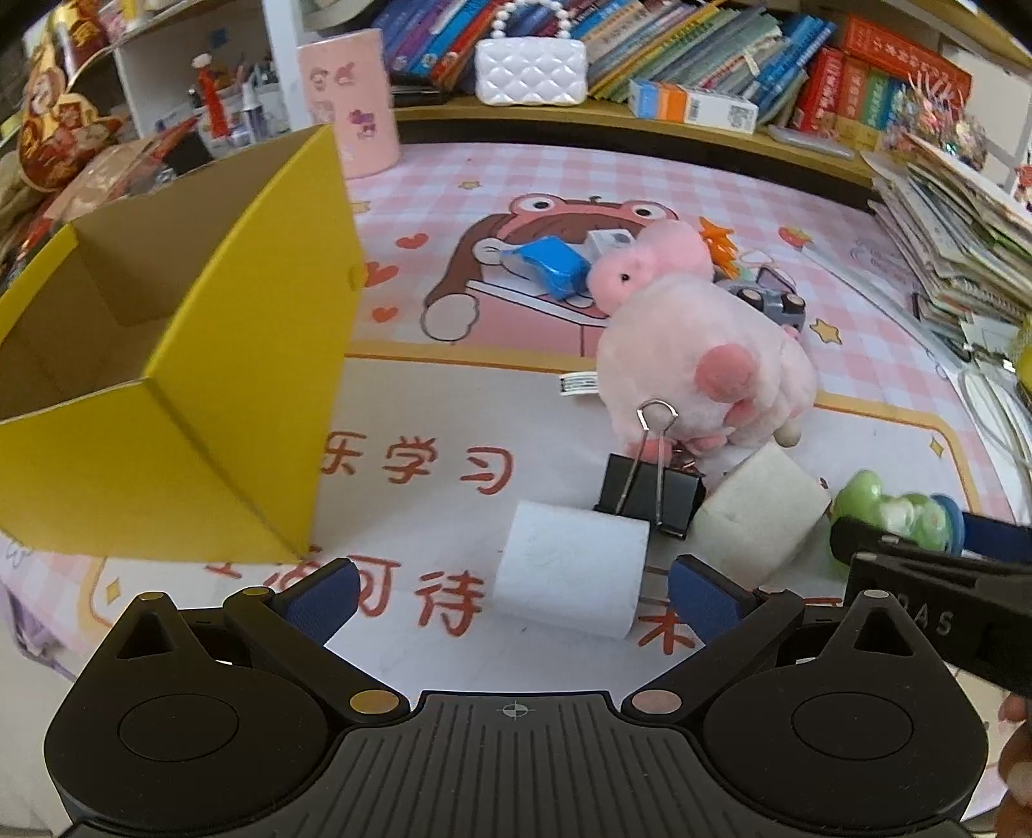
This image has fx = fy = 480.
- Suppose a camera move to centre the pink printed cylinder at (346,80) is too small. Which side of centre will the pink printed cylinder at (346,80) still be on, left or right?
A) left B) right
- A
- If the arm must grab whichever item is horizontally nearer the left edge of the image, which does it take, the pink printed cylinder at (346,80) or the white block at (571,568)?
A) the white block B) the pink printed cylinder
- B
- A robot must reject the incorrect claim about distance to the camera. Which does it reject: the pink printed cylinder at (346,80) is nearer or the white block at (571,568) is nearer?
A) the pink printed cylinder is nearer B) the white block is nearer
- A
